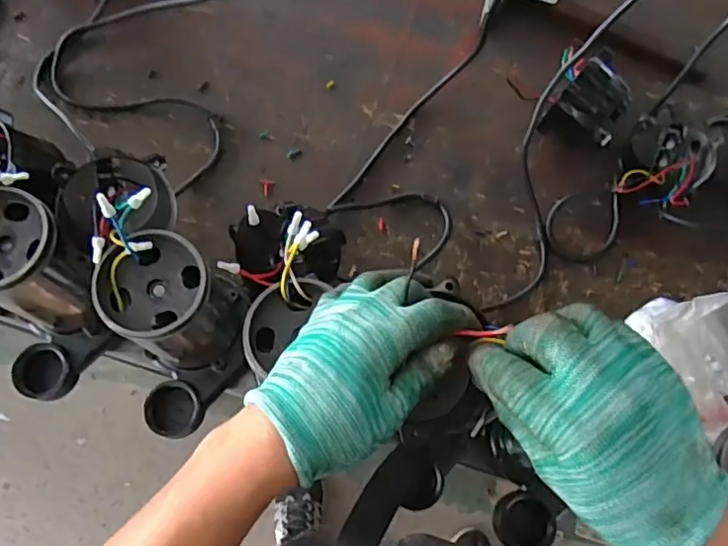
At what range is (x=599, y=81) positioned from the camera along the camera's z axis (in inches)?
25.94

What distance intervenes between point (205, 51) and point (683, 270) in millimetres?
651

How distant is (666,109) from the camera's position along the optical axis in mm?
663

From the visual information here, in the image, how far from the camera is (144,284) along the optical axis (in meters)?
0.483

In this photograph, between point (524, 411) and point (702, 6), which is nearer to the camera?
point (524, 411)

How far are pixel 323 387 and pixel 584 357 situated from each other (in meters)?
0.140

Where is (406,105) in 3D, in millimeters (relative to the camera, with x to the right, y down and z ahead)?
(53, -213, 734)

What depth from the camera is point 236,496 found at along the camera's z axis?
308 millimetres

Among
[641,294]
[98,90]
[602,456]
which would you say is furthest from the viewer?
[98,90]

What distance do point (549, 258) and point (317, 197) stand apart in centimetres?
28.4

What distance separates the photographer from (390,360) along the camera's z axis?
330 millimetres

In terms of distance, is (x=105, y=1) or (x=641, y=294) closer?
(x=641, y=294)

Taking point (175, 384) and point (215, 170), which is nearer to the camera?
point (175, 384)

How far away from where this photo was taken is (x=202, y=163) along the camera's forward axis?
2.293 feet

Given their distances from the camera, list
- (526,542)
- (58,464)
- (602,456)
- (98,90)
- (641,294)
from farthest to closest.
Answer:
1. (58,464)
2. (98,90)
3. (641,294)
4. (526,542)
5. (602,456)

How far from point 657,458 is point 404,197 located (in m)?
0.467

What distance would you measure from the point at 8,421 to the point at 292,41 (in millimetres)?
1114

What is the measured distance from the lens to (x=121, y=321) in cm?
46.2

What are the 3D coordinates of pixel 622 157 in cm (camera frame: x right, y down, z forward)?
(31.5, -14.0, 70.4)

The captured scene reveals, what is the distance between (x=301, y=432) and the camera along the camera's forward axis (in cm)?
31.8

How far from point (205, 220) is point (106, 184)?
17.6 centimetres

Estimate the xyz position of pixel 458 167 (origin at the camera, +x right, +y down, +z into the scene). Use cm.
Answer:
(11.7, -13.0, 71.5)

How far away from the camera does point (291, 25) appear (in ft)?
2.551
